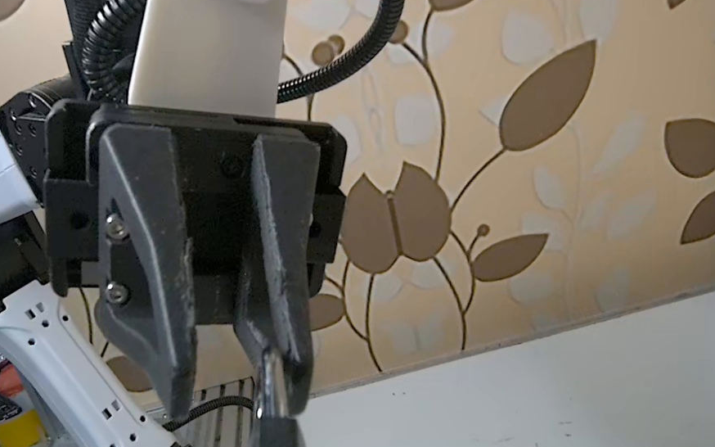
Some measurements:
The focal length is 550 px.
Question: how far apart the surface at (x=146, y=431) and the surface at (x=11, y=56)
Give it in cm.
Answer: Roughly 45.8 cm.

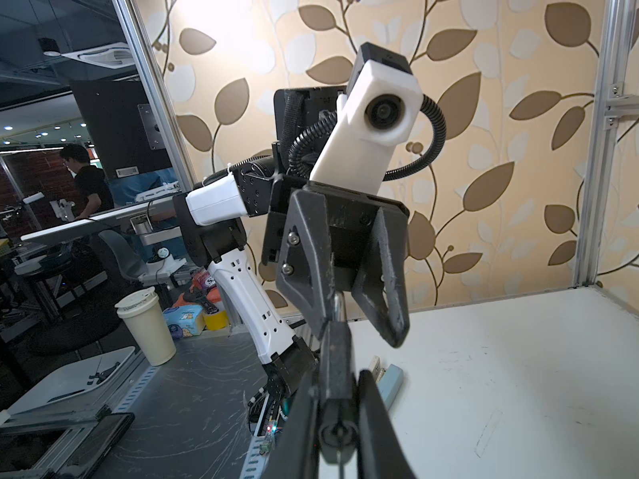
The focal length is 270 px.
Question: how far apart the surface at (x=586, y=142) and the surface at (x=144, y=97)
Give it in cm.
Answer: Roughly 115.6 cm.

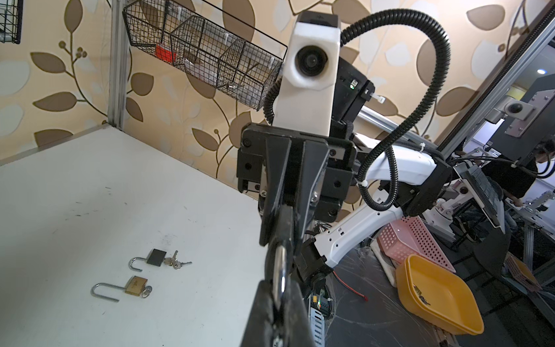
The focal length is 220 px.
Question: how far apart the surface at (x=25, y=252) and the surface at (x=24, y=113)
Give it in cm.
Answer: Roughly 34.4 cm.

